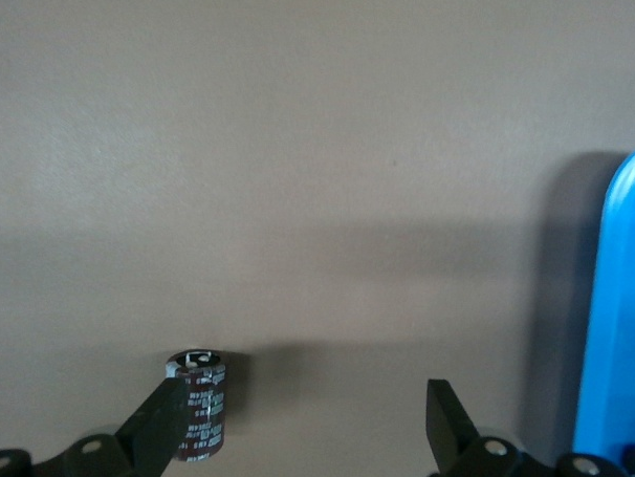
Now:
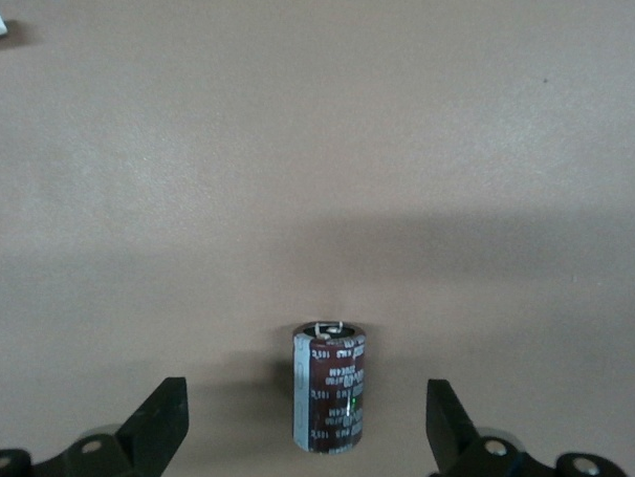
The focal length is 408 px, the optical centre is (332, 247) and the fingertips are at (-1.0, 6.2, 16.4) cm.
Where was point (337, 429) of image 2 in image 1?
[195, 441]
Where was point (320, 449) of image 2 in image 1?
[183, 457]
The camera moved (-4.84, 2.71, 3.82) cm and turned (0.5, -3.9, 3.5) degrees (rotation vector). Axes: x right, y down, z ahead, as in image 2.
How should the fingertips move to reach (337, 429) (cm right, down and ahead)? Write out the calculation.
Same point in image 1: (195, 441)
Lens distortion: small
With the camera's turn undone = (195, 441) rotated by (-0.5, 3.9, -3.5) degrees = (237, 449)
Shift in x = 237 − 337 = -100 px
Pixels from centre = 237 − 332 = -95 px
Depth = (focal length × move right − pixels from centre × move ahead) / shift = (408 × (-4.84) − (-95) × 3.82) / (-100) = (-1974.72 − (-362.9)) / (-100) = -1611.82 / (-100) = 16.1 cm
Right of the camera = (x − centre x) × depth / focal length = (337 − 332) × 16.1 / 408 = 0.2 cm
Down from the camera = (y − centre y) × depth / focal length = (429 − 247) × 16.1 / 408 = 7.2 cm
Offset = (right, down, depth) − fingertips = (0.2, 7.2, 16.1) − (-1.0, 6.2, 16.4) = (1.2, 1.0, -0.3) cm
Between the fingers? yes
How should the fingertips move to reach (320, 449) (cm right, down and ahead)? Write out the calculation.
Same point in image 1: (183, 457)
Lens distortion: small
With the camera's turn undone = (183, 457) rotated by (-0.5, 3.9, -3.5) degrees = (226, 465)
Shift in x = 226 − 320 = -94 px
Pixels from centre = 226 − 332 = -106 px
Depth = (focal length × move right − pixels from centre × move ahead) / shift = (408 × (-4.84) − (-106) × 3.82) / (-94) = (-1974.72 − (-404.92)) / (-94) = -1569.8 / (-94) = 16.7 cm
Right of the camera = (x − centre x) × depth / focal length = (320 − 332) × 16.7 / 408 = -0.5 cm
Down from the camera = (y − centre y) × depth / focal length = (449 − 247) × 16.7 / 408 = 8.3 cm
Offset = (right, down, depth) − fingertips = (-0.5, 8.3, 16.7) − (-1.0, 6.2, 16.4) = (0.5, 2.1, 0.3) cm
Between the fingers? no
